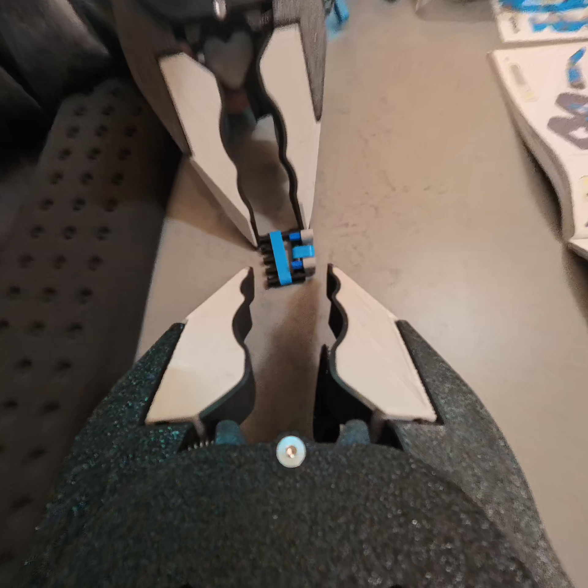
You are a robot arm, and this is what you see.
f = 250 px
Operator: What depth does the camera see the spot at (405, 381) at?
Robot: 70mm
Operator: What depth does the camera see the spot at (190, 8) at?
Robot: 108mm
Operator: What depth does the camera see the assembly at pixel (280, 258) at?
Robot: 166mm
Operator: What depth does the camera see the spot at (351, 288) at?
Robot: 112mm
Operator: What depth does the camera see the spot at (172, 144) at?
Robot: 198mm
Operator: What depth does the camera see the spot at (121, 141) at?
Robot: 184mm
